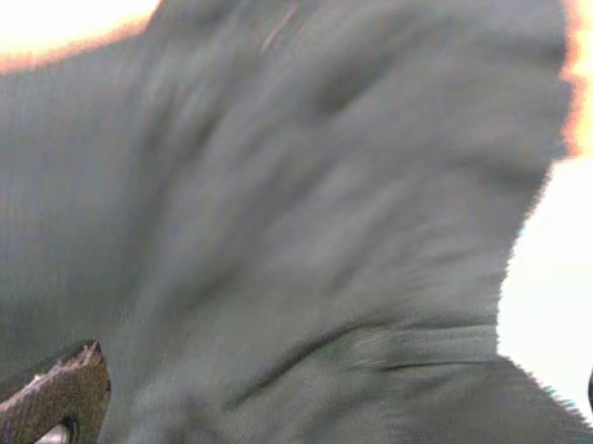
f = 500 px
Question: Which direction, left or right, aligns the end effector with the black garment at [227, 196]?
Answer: The black garment at [227, 196]? left.

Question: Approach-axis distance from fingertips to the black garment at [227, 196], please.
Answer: Still 88 millimeters.

